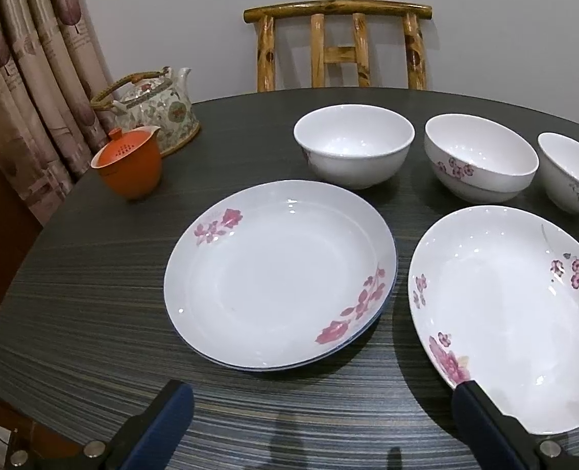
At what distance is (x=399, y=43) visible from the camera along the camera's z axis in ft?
2.03

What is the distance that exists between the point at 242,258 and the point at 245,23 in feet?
2.24

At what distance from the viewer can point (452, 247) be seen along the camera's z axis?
0.22 metres

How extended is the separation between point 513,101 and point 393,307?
29.83 inches

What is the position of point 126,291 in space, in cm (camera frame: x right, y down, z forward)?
(-15.6, 4.8, 26.8)

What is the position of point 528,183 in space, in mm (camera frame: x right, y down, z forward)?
(214, -57, 225)

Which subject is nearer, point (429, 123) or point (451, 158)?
point (451, 158)

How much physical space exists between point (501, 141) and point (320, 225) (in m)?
0.23

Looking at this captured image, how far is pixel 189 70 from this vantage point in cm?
48.4

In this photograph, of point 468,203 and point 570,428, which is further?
point 468,203

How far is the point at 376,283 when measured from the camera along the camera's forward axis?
0.21m

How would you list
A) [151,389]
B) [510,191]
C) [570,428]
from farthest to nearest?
[510,191] → [151,389] → [570,428]

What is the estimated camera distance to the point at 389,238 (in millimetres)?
218

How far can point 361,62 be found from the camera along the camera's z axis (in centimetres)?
60.5

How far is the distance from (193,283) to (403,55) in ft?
2.32

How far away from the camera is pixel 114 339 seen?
0.23 metres

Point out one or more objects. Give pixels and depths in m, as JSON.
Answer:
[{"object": "orange lidded cup", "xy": [128, 166], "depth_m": 0.329}, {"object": "flowered teapot", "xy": [154, 107], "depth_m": 0.401}, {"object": "wooden chair", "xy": [338, 46], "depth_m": 0.650}]

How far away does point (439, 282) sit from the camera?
0.21 meters
